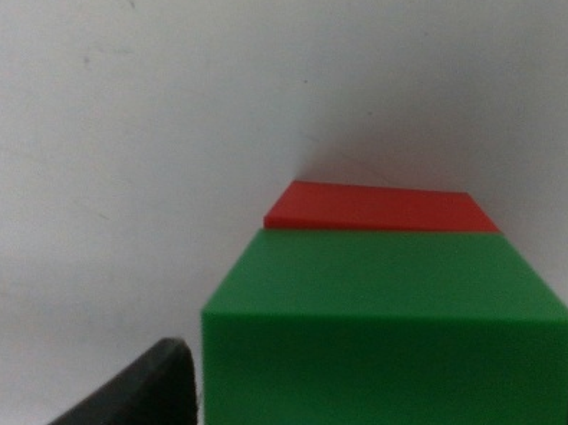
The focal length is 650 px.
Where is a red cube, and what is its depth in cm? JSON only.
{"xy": [378, 207], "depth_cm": 16.4}
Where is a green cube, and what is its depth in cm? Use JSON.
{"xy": [384, 345], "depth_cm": 10.1}
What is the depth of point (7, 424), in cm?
20.4
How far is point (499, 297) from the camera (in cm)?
11.3
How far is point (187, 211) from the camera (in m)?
0.187
